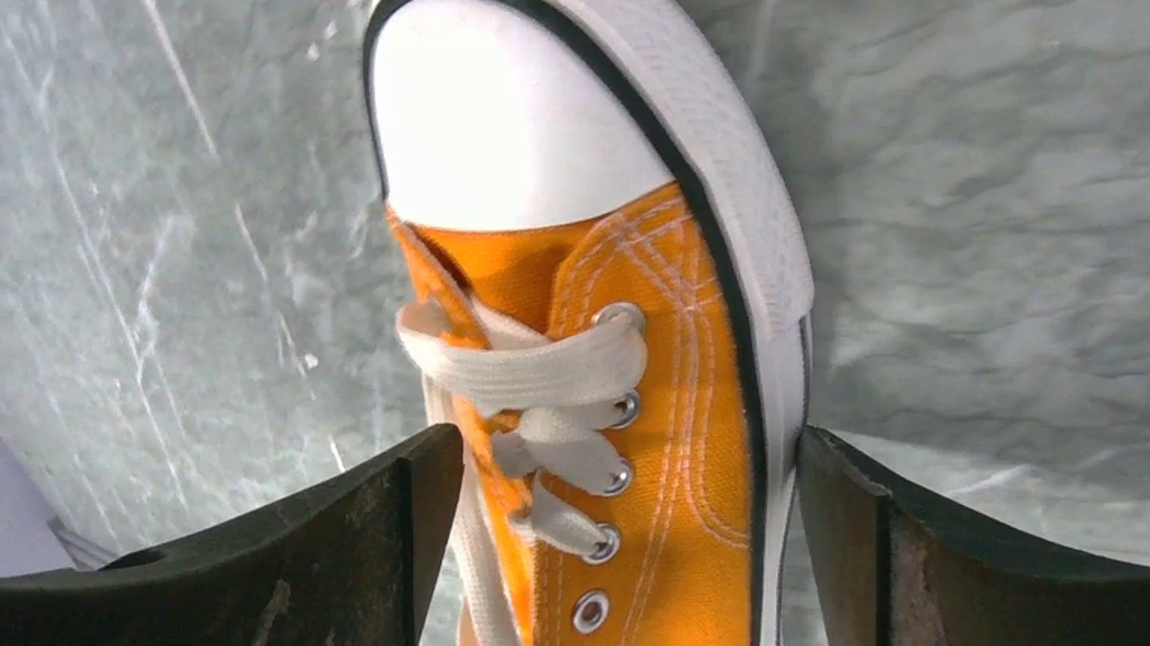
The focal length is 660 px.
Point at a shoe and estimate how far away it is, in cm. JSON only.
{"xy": [602, 332], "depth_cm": 11.4}
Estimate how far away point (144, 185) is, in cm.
25.7
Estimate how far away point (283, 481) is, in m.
0.326
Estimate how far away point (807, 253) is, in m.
0.140
